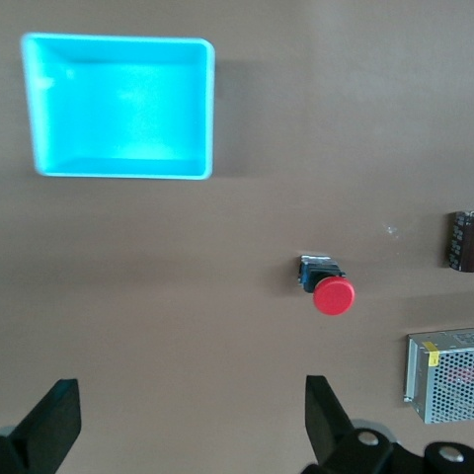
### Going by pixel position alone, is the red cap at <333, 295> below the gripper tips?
No.

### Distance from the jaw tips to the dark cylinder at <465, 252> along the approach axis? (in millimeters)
238 mm along the approach axis.

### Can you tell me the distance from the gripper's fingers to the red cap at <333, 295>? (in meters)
It's 0.219 m.

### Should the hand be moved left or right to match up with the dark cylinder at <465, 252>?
It's right for the dark cylinder at <465, 252>.

